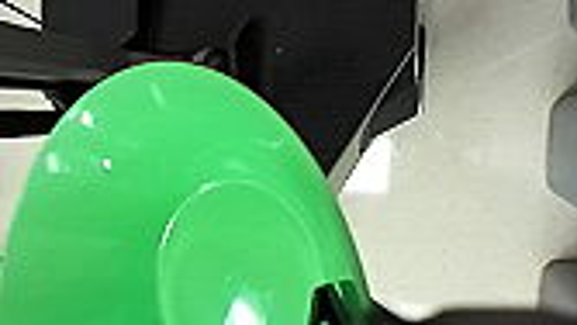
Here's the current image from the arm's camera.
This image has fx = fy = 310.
Prompt: Checking: how far is the spot at pixel (447,95) from my camera right now?
[a] 63.7 centimeters
[b] 90.7 centimeters
Response: [a] 63.7 centimeters

Prompt: camera to the spot at pixel (302,164) distance pls
[a] 6.1 centimeters
[b] 25.5 centimeters
[c] 12.4 centimeters
[d] 52.3 centimeters
Response: [c] 12.4 centimeters

Prompt: whats closer to the camera the spot at pixel (288,160) or the spot at pixel (461,257)
[a] the spot at pixel (461,257)
[b] the spot at pixel (288,160)
Response: [b] the spot at pixel (288,160)

Prompt: Estimate the distance between the camera and the spot at pixel (468,46).
[a] 61.2 centimeters
[b] 98.9 centimeters
Response: [a] 61.2 centimeters

Prompt: For the log: distance between the spot at pixel (461,257) and the spot at pixel (457,63)?
[a] 41.0 centimeters
[b] 416.1 centimeters
[c] 192.1 centimeters
[d] 88.7 centimeters
Response: [a] 41.0 centimeters

